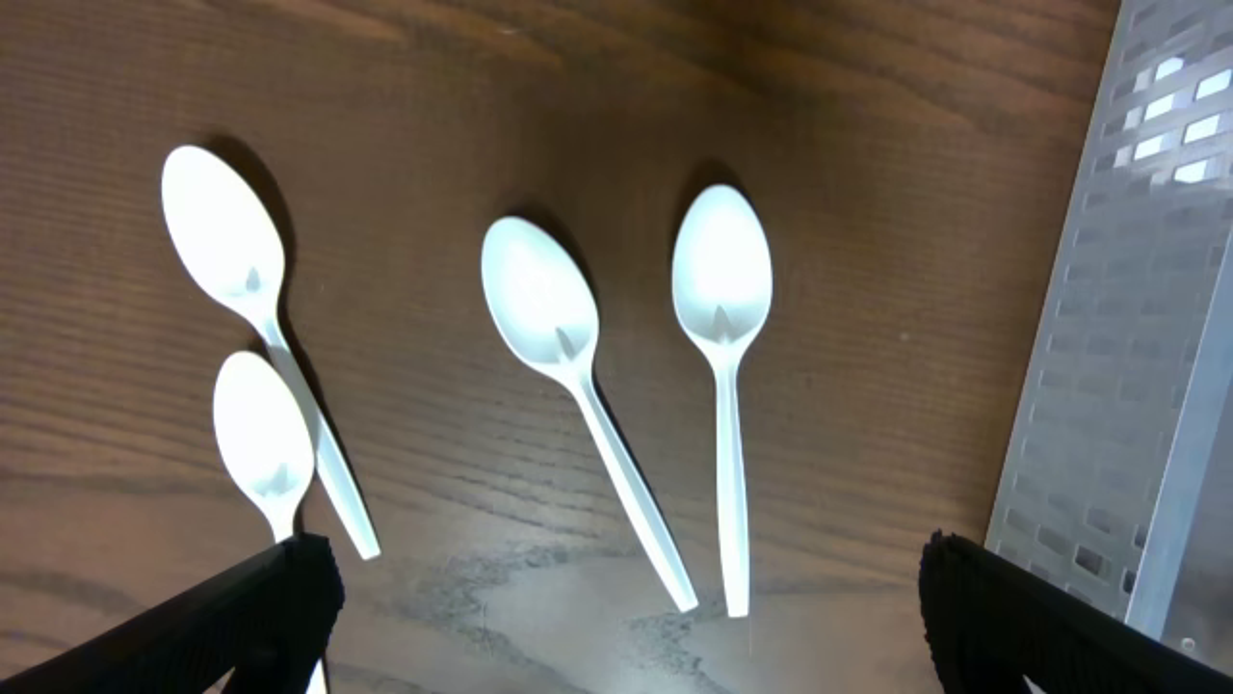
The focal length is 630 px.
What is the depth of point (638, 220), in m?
0.242
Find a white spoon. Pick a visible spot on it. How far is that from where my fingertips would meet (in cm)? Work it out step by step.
Where the fingertips would meet: pixel (615, 570), depth ~ 9.5 cm
White spoon: pixel (259, 421), depth ~ 23.6 cm
Forward = object depth - fingertip depth = 23.6 - 9.5 = 14.1 cm
Right of the fingertips ~ -13.7 cm
Down from the fingertips ~ -0.6 cm
Total distance = sqrt(forward**2 + right**2 + down**2) = sqrt(14.1**2 + (-13.7)**2 + (-0.6)**2) = 19.7 cm
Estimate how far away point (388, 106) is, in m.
0.239
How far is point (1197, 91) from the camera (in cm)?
19.5
